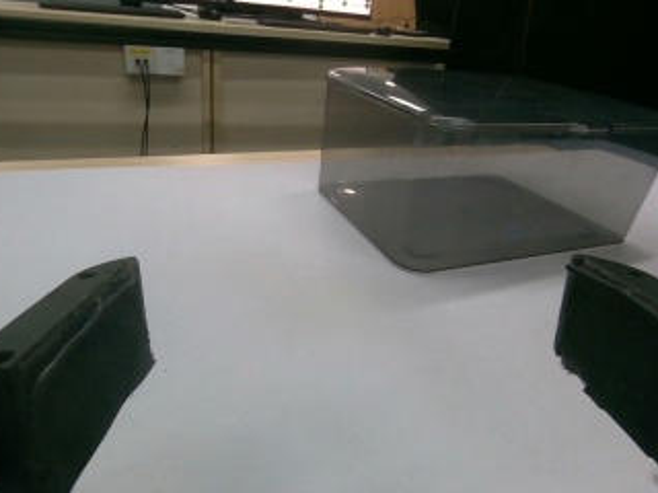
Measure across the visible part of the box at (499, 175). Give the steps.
True span ≈ 25.4 cm
Edges: (321, 161), (649, 187)
Span in the image = √((649 - 321)² + (187 - 161)²) = 329 px
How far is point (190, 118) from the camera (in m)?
1.47
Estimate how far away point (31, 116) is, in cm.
127.2
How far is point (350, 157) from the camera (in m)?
0.34
